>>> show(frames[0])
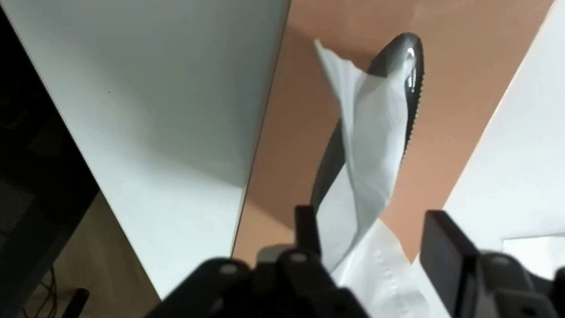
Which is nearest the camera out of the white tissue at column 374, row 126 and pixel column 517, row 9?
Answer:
the white tissue at column 374, row 126
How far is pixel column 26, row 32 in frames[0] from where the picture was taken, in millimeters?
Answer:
355 millimetres
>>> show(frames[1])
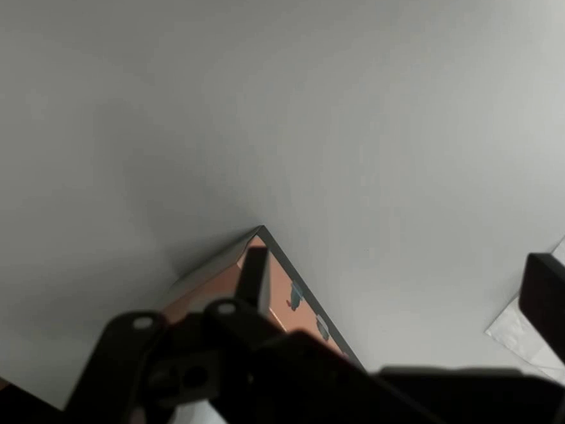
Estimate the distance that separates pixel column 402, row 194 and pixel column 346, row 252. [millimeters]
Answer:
84 millimetres
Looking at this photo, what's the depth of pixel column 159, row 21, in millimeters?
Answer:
458 millimetres
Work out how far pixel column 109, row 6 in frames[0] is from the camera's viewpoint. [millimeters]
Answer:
339 millimetres
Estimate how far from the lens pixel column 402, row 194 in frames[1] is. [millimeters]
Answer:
467 millimetres
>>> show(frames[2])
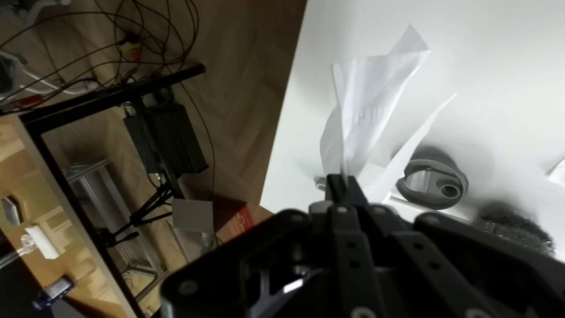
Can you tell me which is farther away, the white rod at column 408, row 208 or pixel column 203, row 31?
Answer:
pixel column 203, row 31
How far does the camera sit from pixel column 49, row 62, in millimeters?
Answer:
2073 millimetres
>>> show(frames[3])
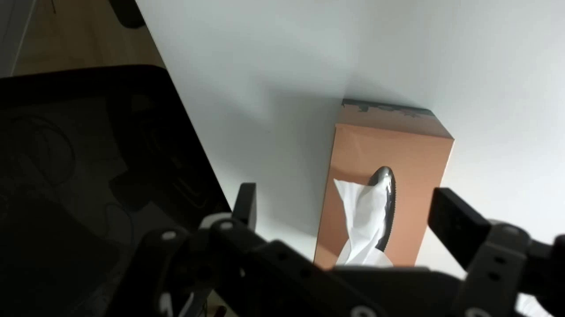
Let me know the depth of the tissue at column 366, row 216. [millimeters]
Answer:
292 millimetres
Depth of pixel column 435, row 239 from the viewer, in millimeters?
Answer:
482 millimetres
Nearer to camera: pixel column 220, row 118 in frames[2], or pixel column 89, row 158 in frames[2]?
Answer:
pixel column 220, row 118 in frames[2]
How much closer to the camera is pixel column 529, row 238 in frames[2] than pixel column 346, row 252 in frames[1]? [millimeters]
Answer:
124 millimetres
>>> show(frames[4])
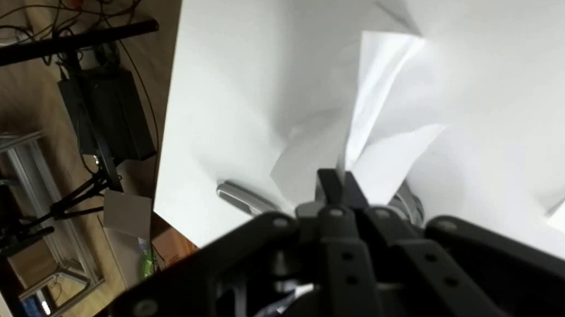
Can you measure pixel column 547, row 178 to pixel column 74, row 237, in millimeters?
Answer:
2719 millimetres
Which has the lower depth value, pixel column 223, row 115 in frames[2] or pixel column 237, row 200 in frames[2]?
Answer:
pixel column 223, row 115 in frames[2]
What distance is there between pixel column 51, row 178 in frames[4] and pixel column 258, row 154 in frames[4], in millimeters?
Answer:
2376 millimetres
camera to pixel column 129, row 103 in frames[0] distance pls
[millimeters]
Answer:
381 millimetres
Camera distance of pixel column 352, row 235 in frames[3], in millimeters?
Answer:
271 millimetres
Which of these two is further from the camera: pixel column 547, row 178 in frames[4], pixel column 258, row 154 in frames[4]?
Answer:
pixel column 258, row 154 in frames[4]
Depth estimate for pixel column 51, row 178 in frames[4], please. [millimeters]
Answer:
2342 millimetres
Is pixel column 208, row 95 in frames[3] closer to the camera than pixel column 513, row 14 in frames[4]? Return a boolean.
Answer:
false
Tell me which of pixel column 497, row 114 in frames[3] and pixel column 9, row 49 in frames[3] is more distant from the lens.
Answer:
pixel column 9, row 49 in frames[3]
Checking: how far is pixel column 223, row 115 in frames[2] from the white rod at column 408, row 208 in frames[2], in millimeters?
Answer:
1226 millimetres
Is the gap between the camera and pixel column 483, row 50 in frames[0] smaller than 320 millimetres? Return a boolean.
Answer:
true
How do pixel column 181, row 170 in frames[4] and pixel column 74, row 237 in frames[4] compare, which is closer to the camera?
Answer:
pixel column 181, row 170 in frames[4]
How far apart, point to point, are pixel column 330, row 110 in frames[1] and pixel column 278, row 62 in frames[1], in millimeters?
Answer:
68 millimetres
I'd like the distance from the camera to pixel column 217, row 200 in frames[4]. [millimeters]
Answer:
456 millimetres
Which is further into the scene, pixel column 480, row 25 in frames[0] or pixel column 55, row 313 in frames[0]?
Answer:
pixel column 55, row 313 in frames[0]
